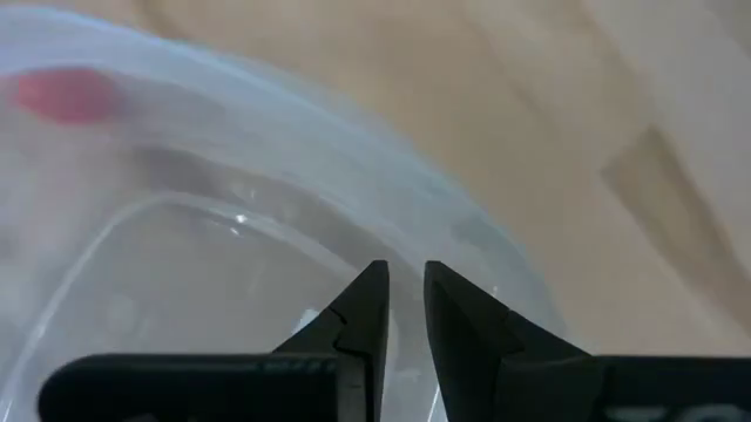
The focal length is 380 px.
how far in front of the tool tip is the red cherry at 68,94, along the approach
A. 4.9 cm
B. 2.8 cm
B. 2.8 cm
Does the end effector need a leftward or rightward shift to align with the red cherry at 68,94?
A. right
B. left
B. left
